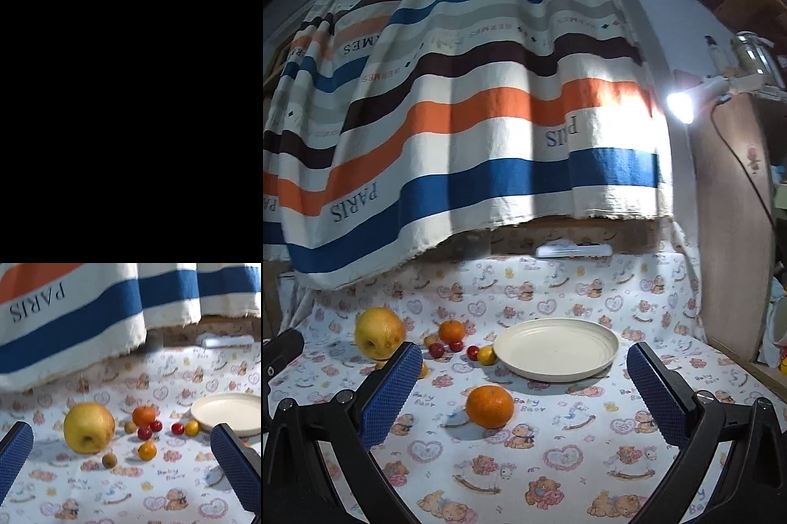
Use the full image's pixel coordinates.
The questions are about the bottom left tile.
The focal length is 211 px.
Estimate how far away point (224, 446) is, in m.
0.088
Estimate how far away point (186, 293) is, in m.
0.389
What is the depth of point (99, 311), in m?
0.372
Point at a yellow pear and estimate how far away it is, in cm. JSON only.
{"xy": [89, 427], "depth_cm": 31.9}
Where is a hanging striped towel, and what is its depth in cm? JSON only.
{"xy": [66, 271], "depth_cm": 38.4}
